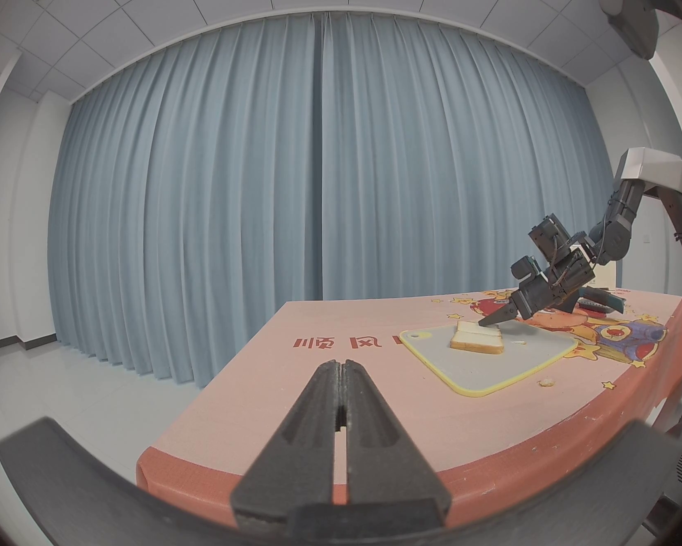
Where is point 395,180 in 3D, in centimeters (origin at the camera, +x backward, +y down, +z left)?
(-112.0, -51.7, -31.2)

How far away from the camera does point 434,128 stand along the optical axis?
43.86 inches

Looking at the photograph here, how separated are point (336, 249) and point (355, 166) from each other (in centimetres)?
48.5

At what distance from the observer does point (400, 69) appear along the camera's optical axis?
1.063m

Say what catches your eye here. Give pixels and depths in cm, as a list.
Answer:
- bread [477, 338]: 30.0 cm

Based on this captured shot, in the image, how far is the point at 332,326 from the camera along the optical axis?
44.3 centimetres

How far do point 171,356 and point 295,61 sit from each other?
7.140 ft

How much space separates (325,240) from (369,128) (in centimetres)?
72.6

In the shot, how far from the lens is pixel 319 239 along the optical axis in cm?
113.6

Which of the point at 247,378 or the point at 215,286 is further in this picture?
the point at 215,286

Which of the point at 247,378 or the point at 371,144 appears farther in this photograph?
the point at 371,144

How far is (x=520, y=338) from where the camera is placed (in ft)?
0.953

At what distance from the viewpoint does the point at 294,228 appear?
1.120m

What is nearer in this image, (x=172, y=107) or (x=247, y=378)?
(x=247, y=378)

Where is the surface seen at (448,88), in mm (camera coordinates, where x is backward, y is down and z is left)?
(-1083, -1267, -771)

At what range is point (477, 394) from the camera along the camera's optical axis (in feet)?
0.626

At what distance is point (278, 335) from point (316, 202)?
0.886 m

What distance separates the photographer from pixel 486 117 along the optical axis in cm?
110.7
